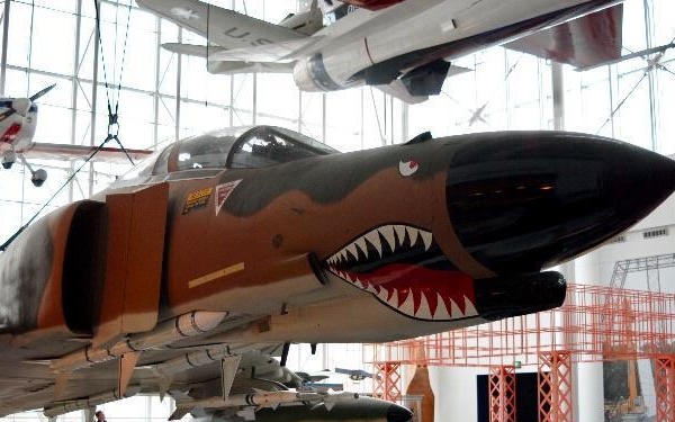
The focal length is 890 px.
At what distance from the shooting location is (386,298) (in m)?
3.70

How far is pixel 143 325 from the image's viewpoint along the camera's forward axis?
454 cm

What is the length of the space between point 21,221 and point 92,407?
14.2 metres

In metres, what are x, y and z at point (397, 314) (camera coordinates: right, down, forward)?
(0.26, 0.44, 3.78)

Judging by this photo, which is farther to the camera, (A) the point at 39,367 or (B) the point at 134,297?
(A) the point at 39,367

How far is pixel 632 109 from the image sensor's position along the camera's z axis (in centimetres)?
2009

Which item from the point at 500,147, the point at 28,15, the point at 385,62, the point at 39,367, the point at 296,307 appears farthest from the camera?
the point at 28,15

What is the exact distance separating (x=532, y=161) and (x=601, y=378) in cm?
1675

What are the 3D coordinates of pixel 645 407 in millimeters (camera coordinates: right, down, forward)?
(6255, 4002, 18047)

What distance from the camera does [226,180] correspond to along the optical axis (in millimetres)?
4660

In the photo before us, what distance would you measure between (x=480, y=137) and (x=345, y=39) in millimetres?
11080

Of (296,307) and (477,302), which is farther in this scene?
(296,307)

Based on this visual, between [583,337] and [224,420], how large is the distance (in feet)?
25.9

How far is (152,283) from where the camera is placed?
456 centimetres

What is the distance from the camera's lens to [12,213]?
22.2 metres

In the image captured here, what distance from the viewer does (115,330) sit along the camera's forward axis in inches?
182

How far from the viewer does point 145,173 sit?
539cm

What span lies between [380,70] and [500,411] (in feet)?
24.5

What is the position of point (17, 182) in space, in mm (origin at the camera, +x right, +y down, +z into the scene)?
(-8213, -722, 22781)

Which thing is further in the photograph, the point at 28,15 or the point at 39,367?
the point at 28,15

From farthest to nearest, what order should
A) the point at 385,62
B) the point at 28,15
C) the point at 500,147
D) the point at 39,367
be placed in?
the point at 28,15
the point at 385,62
the point at 39,367
the point at 500,147

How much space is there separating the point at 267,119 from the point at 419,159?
72.3 feet

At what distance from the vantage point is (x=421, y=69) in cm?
1401
